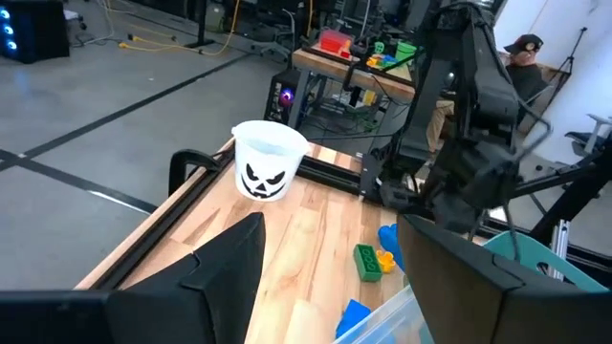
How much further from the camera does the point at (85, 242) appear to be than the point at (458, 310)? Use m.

1.33 meters.

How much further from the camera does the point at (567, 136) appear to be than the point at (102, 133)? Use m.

1.32 meters.

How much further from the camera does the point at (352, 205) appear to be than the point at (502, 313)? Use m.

0.64 meters.

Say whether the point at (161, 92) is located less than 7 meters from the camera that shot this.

Yes.

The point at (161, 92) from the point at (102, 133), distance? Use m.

0.93 meters.

